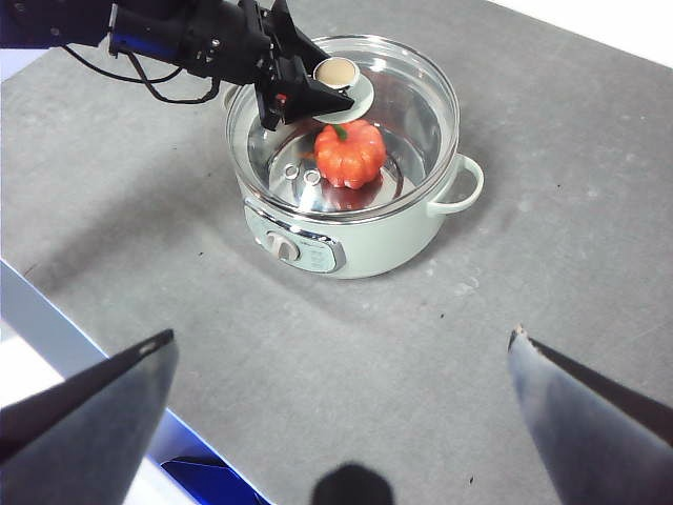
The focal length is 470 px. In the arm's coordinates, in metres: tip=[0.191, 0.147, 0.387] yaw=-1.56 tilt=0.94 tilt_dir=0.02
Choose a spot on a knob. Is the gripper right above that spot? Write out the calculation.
Knob: at (281, 246)
Spot straight below the gripper: (344, 488)
Offset right in the image ≈ -0.065 m
Offset up in the image ≈ 0.206 m
Image right, in the arm's axes = (cos(yaw), sin(yaw)) = (cos(-1.56), sin(-1.56)) = (0.011, -1.000)
Image up, in the arm's axes = (-sin(yaw), cos(yaw)) = (1.000, 0.011)
Move = offset right * image right + offset up * image up = -0.065 * (0.011, -1.000) + 0.206 * (1.000, 0.011) = (0.205, 0.067) m
New position = tip + move = (0.191, 0.147) + (0.205, 0.067) = (0.396, 0.214) m
Length of the move = sqrt(0.205^2 + 0.067^2) = 0.216 m
Lined up (within 0.02 m)? 0.216 >= 0.02, so no
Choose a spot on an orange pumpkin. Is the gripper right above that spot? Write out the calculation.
Orange pumpkin: at (349, 149)
Spot straight below the gripper: (344, 488)
Offset right in the image ≈ 0.003 m
Offset up in the image ≈ 0.316 m
Image right, in the arm's axes = (cos(yaw), sin(yaw)) = (cos(-1.56), sin(-1.56)) = (0.011, -1.000)
Image up, in the arm's axes = (-sin(yaw), cos(yaw)) = (1.000, 0.011)
Move = offset right * image right + offset up * image up = 0.003 * (0.011, -1.000) + 0.316 * (1.000, 0.011) = (0.316, 0.000) m
New position = tip + move = (0.191, 0.147) + (0.316, 0.000) = (0.507, 0.147) m
Length of the move = sqrt(0.316^2 + 0.000^2) = 0.316 m
Lined up (within 0.02 m)? 0.316 >= 0.02, so no
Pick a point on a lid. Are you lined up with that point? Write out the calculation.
Lid: at (412, 110)
Spot straight below the gripper: (344, 488)
Offset right in the image ≈ 0.074 m
Offset up in the image ≈ 0.366 m
Image right, in the arm's axes = (cos(yaw), sin(yaw)) = (cos(-1.56), sin(-1.56)) = (0.011, -1.000)
Image up, in the arm's axes = (-sin(yaw), cos(yaw)) = (1.000, 0.011)
Move = offset right * image right + offset up * image up = 0.074 * (0.011, -1.000) + 0.366 * (1.000, 0.011) = (0.367, -0.070) m
New position = tip + move = (0.191, 0.147) + (0.367, -0.070) = (0.558, 0.077) m
Length of the move = sqrt(0.367^2 + (-0.070)^2) = 0.374 m
Lined up (within 0.02 m)? 0.374 >= 0.02, so no
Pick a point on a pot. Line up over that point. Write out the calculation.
Pot: at (332, 231)
Spot straight below the gripper: (344, 488)
Offset right in the image ≈ -0.013 m
Offset up in the image ≈ 0.205 m
Image right, in the arm's axes = (cos(yaw), sin(yaw)) = (cos(-1.56), sin(-1.56)) = (0.011, -1.000)
Image up, in the arm's axes = (-sin(yaw), cos(yaw)) = (1.000, 0.011)
Move = offset right * image right + offset up * image up = -0.013 * (0.011, -1.000) + 0.205 * (1.000, 0.011) = (0.205, 0.015) m
New position = tip + move = (0.191, 0.147) + (0.205, 0.015) = (0.396, 0.162) m
Length of the move = sqrt(0.205^2 + 0.015^2) = 0.206 m
Lined up to begin with (within 0.02 m)? 0.206 >= 0.02, so no
